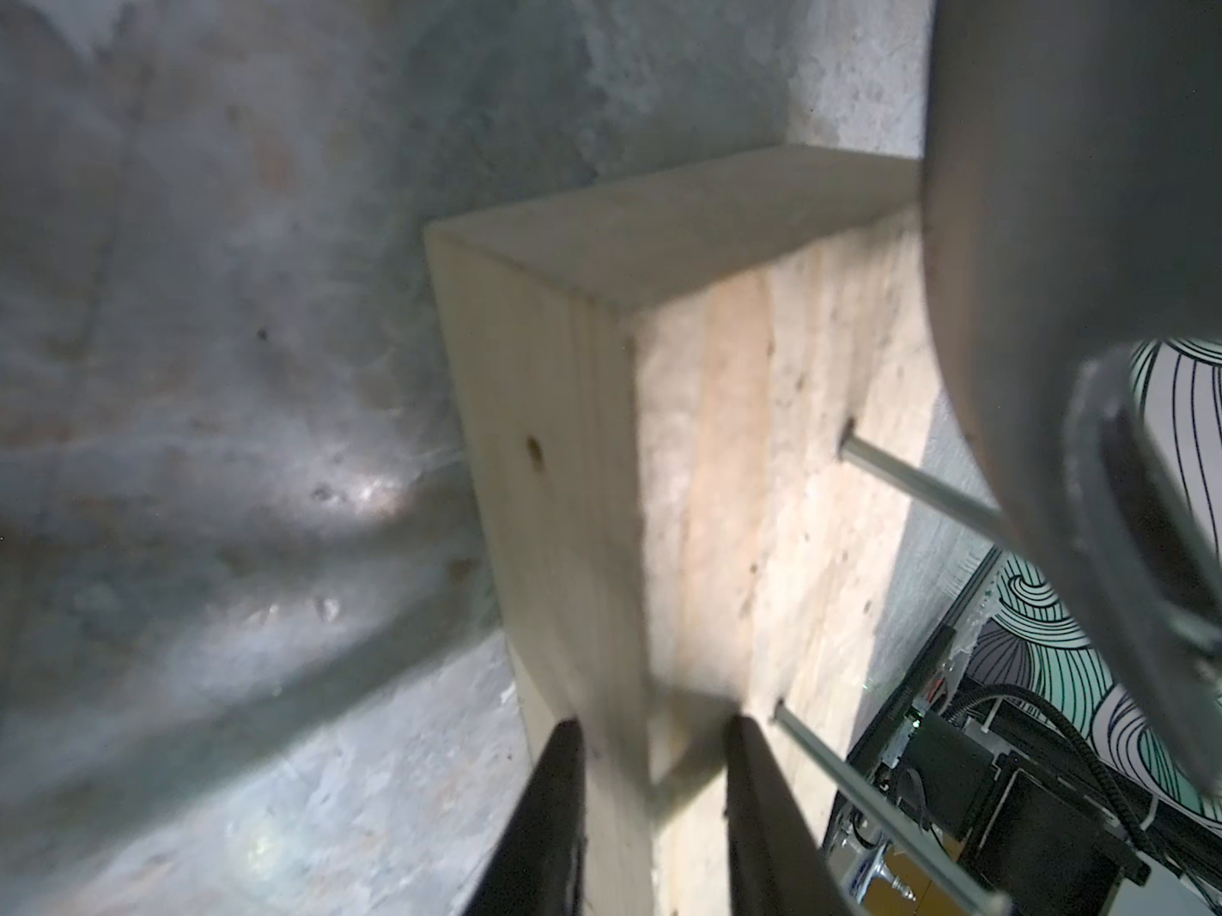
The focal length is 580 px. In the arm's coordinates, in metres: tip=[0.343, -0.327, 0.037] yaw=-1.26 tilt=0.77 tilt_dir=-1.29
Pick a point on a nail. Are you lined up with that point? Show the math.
Nail: pixel (821, 755)
Going straight down, the gripper lands at: (653, 739)
Gap right in the picture ≈ 0.023 m
Gap up in the picture ≈ -0.010 m
Picture right, in the arm's axes = (cos(yaw), sin(yaw)) = (cos(-1.26), sin(-1.26)) = (0.306, -0.952)
Picture up, in the arm's axes = (-sin(yaw), cos(yaw)) = (0.952, 0.306)
Move = gap right × picture right + gap up × picture up = 0.023 × (0.306, -0.952) + (-0.010) × (0.952, 0.306) = (-0.002, -0.025) m
New position = tip + move = (0.343, -0.327) + (-0.002, -0.025) = (0.341, -0.352) m
Length of the move = √((-0.002)² + (-0.025)²) = 0.025 m
Lined up (within 0.02 m)? 0.025 ≥ 0.02, so no
